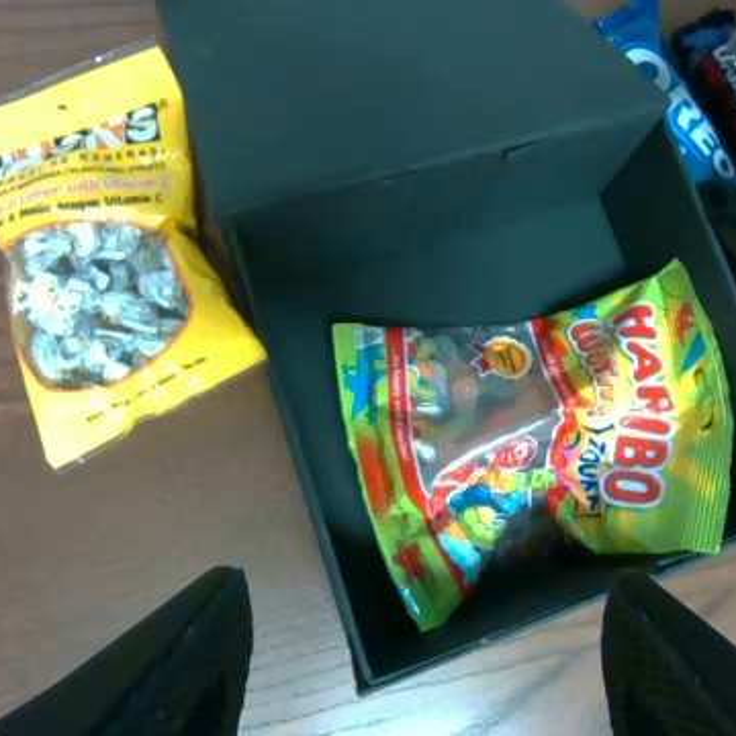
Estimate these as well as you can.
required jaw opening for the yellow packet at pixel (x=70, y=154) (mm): 83
